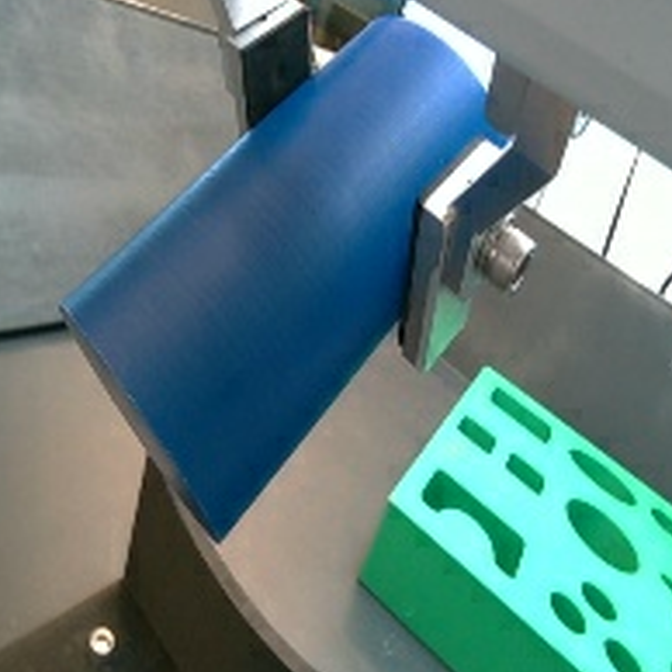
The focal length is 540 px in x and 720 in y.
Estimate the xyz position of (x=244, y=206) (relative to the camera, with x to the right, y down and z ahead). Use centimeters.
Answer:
(-1.9, -2.0, 11.1)

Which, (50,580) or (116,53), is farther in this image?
(116,53)

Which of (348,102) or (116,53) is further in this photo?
(116,53)

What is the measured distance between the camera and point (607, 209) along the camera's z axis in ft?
2.14

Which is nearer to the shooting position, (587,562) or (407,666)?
(407,666)

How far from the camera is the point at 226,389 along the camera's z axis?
10.2cm

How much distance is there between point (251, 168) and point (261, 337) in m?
0.03

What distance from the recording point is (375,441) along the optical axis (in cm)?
43.7

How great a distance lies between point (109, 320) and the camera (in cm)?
10.3

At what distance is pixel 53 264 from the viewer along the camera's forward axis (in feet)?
1.22

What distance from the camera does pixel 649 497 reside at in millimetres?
440

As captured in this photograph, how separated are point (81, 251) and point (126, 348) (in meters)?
0.33

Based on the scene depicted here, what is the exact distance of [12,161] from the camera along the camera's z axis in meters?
0.36

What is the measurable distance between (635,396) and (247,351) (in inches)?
20.00

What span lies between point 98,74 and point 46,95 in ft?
0.17

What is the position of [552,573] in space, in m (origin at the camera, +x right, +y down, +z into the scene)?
(0.126, 0.104, 0.314)

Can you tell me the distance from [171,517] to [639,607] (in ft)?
0.92

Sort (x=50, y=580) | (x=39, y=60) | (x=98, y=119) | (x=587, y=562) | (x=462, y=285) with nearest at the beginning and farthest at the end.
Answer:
(x=462, y=285), (x=50, y=580), (x=587, y=562), (x=39, y=60), (x=98, y=119)

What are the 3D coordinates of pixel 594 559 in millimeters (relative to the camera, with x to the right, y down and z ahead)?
(164, 107, 343)

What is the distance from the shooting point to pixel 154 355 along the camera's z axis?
0.10m

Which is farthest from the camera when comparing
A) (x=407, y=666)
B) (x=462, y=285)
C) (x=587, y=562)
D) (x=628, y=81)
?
(x=587, y=562)

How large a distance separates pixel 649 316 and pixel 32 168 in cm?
53.1

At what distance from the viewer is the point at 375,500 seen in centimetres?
38.5
